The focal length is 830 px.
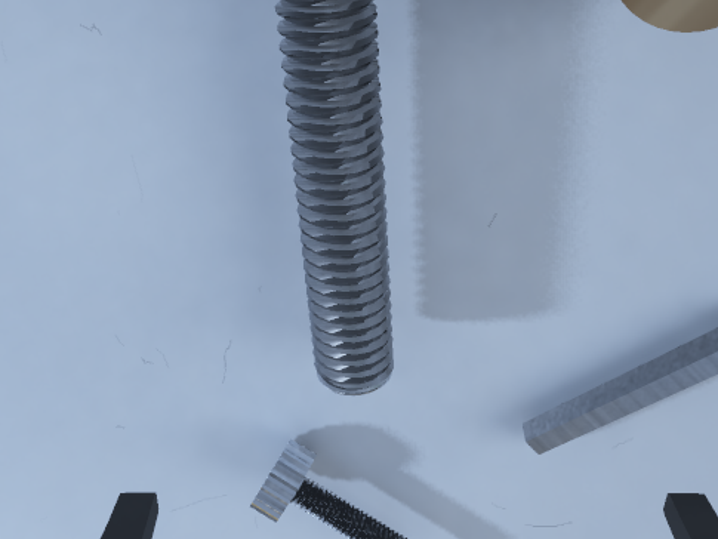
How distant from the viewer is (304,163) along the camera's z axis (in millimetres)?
139

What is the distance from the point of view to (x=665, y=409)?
16.4 centimetres

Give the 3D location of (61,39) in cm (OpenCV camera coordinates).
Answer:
(-6.0, -4.6, 16.8)

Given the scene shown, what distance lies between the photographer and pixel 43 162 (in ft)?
0.620

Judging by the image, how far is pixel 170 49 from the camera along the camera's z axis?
0.160m

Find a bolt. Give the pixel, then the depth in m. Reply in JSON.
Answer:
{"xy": [336, 145], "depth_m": 0.132}

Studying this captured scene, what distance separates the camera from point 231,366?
0.204m

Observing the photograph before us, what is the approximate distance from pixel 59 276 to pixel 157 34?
0.077m

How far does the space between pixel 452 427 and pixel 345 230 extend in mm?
66

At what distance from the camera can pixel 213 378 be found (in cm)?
20.9

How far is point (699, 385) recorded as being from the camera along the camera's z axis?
0.520ft

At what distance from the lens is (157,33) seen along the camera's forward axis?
6.26 inches

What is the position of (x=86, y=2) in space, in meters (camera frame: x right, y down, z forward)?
(-0.053, -0.052, 0.161)
